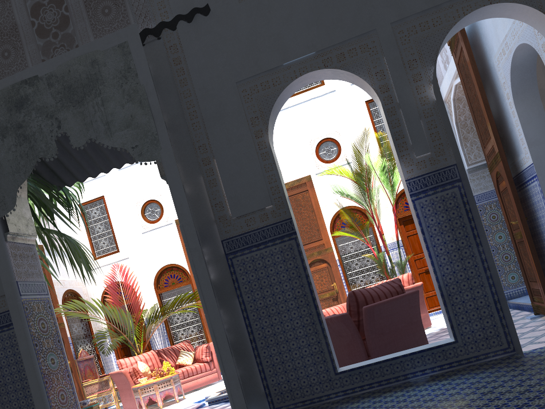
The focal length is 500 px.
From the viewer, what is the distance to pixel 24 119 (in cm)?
311

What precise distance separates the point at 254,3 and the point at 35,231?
1.99m

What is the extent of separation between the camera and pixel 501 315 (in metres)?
2.71

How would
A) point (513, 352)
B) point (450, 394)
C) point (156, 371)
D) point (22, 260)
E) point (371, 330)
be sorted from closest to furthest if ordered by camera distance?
point (450, 394)
point (513, 352)
point (22, 260)
point (371, 330)
point (156, 371)

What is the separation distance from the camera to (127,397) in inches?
241

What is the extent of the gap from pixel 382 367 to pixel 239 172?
1.44 meters

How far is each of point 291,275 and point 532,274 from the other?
2288 mm

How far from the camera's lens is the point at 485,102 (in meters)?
4.10

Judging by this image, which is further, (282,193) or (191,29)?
(191,29)

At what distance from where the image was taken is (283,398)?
2850mm

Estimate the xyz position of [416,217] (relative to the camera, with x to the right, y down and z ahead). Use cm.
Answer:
(78, 7, 274)

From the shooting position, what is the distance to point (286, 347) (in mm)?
2897

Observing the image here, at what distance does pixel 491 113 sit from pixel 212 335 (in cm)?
284

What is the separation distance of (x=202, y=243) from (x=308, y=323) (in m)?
0.82

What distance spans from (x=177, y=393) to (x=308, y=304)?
346cm

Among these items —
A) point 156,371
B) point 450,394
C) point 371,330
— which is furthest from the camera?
point 156,371

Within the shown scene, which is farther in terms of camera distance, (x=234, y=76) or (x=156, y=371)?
(x=156, y=371)

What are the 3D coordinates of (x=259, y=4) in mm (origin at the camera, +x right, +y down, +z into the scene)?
(-75, -1176, 3256)

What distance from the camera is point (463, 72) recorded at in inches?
179

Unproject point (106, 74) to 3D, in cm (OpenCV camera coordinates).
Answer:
(-95, -73, 306)

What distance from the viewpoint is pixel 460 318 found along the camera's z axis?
2746mm

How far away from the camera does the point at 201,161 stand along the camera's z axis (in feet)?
10.4
